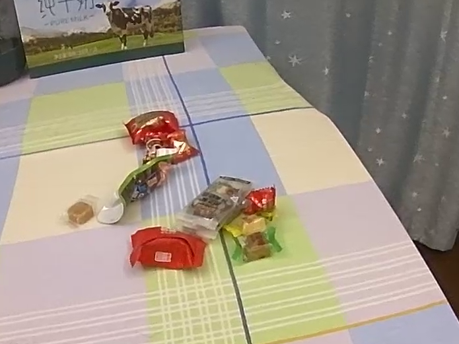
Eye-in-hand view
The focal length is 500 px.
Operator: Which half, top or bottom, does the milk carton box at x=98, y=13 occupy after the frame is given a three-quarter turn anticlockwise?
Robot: Top.
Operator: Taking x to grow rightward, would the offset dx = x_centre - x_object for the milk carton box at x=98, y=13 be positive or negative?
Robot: Positive.
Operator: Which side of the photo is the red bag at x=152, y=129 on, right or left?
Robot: Left.
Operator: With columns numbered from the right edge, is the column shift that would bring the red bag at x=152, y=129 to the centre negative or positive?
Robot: Negative.
